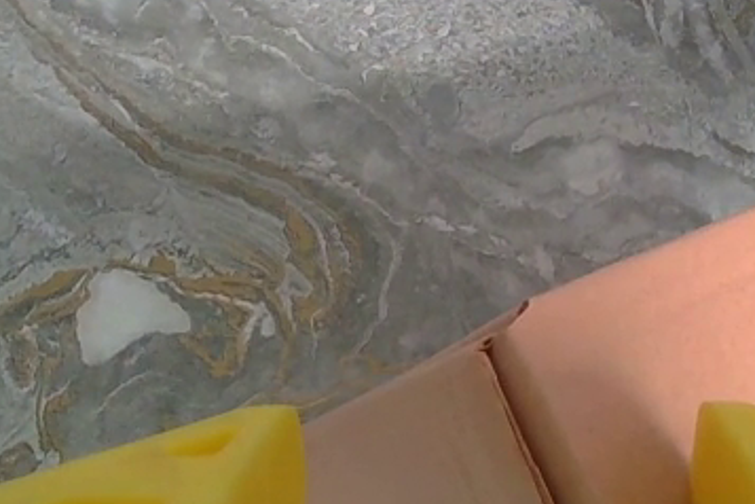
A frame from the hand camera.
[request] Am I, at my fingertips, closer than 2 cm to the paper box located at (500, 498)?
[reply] yes
